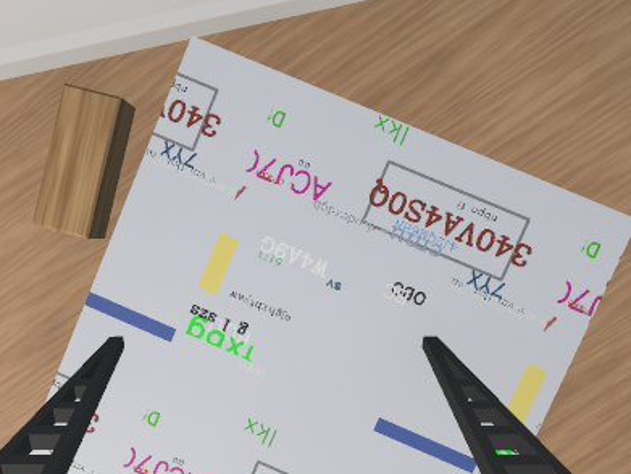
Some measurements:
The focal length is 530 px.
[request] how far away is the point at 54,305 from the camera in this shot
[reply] 8.5 inches
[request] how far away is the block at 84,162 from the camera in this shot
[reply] 7.7 inches
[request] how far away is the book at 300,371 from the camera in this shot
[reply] 7.4 inches
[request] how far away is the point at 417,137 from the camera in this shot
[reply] 7.4 inches
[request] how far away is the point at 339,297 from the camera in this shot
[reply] 7.4 inches
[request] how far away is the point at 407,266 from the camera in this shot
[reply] 7.4 inches
